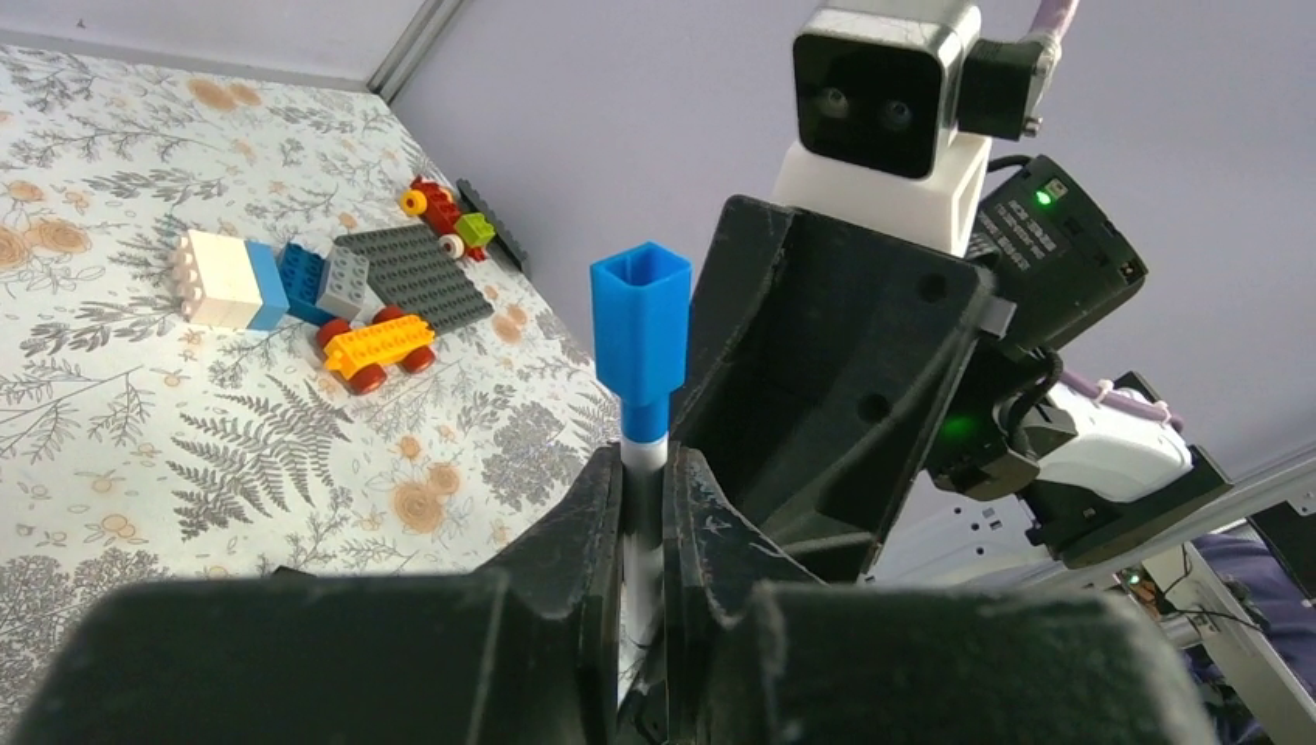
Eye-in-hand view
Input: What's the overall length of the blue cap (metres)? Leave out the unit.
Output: 0.035
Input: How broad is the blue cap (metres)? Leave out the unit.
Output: 0.015
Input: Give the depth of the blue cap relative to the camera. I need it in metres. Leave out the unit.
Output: 0.111
